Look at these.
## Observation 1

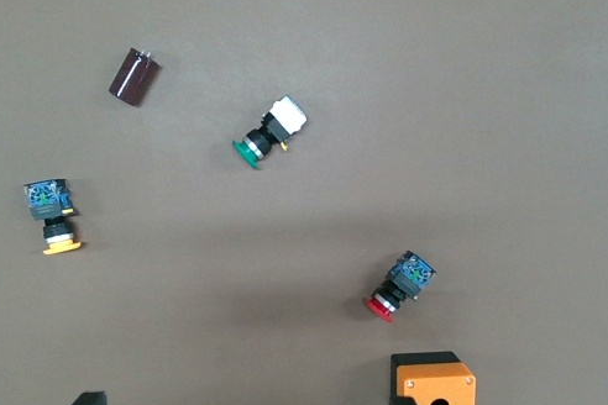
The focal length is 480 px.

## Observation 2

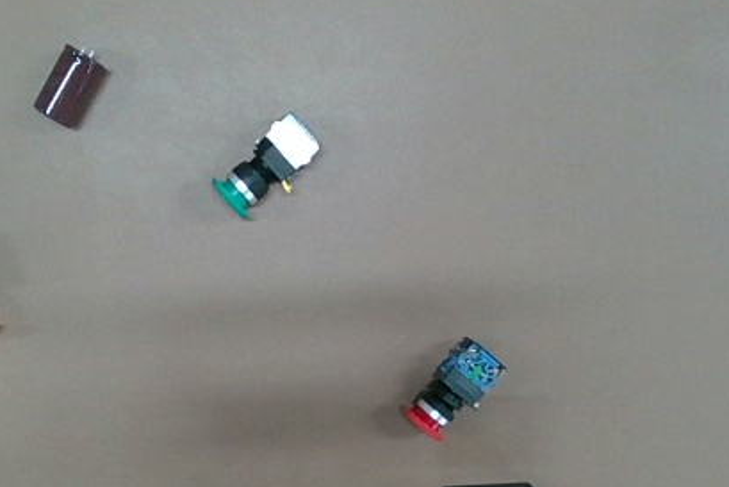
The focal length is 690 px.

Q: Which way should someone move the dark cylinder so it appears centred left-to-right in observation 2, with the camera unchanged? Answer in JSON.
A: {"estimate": "right"}
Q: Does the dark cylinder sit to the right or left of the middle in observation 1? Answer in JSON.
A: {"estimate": "left"}
